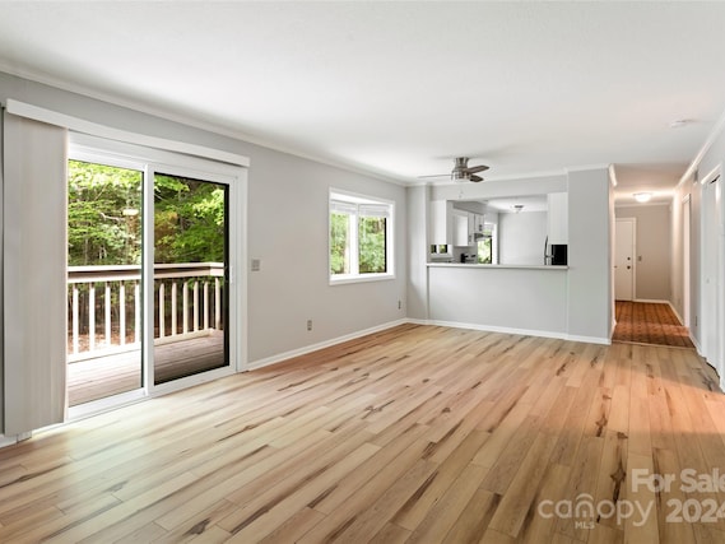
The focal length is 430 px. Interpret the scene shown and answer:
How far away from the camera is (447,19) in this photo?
2.16 metres

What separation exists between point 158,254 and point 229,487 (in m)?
2.24

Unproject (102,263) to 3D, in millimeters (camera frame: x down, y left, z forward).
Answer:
(-94, 2757, 4481)

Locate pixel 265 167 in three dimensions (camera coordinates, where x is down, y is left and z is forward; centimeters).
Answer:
(-113, 105, 461)

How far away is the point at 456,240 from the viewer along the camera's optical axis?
7317 millimetres

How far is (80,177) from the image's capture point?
386 cm

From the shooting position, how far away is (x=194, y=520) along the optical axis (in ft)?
6.40

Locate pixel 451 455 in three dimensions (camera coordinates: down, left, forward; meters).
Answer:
(1.11, -0.54, 2.60)

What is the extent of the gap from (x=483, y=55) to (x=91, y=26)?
216 cm

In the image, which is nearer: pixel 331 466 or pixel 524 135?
pixel 331 466

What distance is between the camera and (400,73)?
9.20ft

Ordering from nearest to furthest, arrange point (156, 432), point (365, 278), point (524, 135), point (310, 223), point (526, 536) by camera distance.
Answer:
1. point (526, 536)
2. point (156, 432)
3. point (524, 135)
4. point (310, 223)
5. point (365, 278)

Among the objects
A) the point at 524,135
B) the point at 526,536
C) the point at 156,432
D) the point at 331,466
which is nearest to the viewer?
the point at 526,536

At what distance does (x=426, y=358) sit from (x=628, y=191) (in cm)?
578

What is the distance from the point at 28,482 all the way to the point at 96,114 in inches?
97.6

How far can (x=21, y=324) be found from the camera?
2.73 meters

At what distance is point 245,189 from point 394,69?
216 centimetres

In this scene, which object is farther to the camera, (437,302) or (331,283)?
(437,302)

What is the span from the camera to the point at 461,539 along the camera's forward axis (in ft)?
5.99

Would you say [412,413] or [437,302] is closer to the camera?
[412,413]

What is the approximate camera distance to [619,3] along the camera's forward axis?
2.04 m

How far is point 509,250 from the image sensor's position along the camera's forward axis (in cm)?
934

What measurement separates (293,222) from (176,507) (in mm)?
3430
